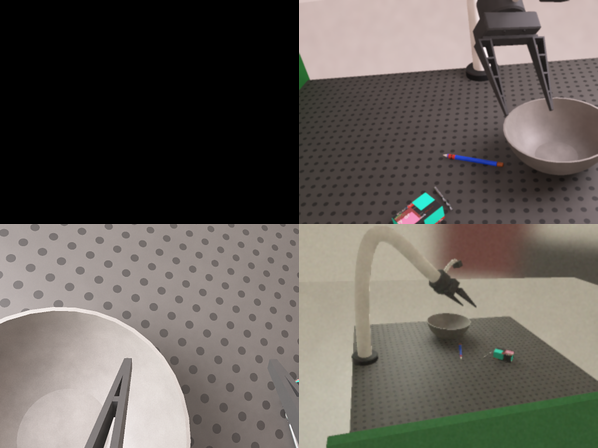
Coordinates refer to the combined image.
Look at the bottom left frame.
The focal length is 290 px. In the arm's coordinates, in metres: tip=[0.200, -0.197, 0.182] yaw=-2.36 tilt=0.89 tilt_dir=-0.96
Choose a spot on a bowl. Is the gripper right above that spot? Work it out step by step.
Bowl: pixel (73, 381)
Where the gripper would land if it went straight down: (161, 382)
Error right in the image ~ -0.074 m
Error up in the image ~ 0.004 m
Image right, in the arm's axes = (cos(yaw), sin(yaw)) = (cos(-2.36), sin(-2.36)) = (-0.710, -0.704)
Image up, in the arm's axes = (-sin(yaw), cos(yaw)) = (0.704, -0.710)
Move = error right * image right + error up * image up = -0.074 * (-0.710, -0.704) + 0.004 * (0.704, -0.710) = (0.055, 0.049) m
Target = tip + move = (0.200, -0.197) + (0.055, 0.049) = (0.255, -0.148) m
Distance to move = sqrt(0.055**2 + 0.049**2) = 0.074 m
Lined up (within 0.02 m)? 0.074 >= 0.02, so no
